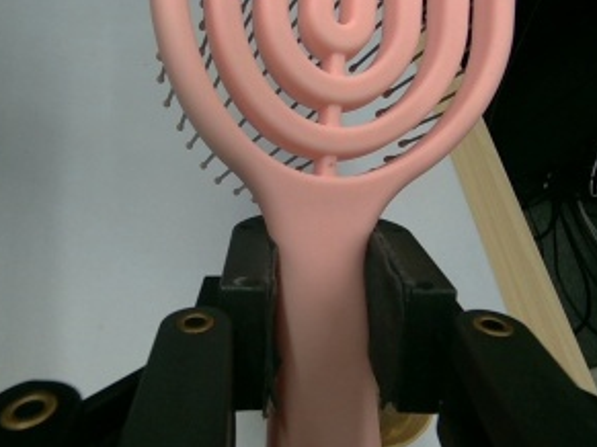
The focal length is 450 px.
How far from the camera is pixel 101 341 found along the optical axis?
26.4cm

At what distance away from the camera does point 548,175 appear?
1.427 meters

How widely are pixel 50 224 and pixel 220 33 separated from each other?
0.817 feet

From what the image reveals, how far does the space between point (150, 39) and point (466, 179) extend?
1.092ft

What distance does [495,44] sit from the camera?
0.309 ft

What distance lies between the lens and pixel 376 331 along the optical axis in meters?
0.085

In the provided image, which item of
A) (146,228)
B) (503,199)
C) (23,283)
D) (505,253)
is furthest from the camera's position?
(503,199)

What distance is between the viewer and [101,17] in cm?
35.8

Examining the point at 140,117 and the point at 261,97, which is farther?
the point at 140,117

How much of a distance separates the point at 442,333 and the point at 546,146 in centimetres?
140.0

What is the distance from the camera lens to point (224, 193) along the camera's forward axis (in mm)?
337

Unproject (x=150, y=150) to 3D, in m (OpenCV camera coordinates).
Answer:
(-0.111, -0.055, 0.328)

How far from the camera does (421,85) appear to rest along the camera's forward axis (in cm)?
8.9

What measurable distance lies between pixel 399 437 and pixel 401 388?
7.17 inches

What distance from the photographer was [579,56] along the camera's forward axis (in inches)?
45.72

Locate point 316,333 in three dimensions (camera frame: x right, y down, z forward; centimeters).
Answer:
(0.4, 2.2, 8.9)

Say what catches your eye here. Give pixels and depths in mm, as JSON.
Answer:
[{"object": "brush", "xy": [331, 97], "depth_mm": 88}]

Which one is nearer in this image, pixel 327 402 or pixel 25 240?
pixel 327 402
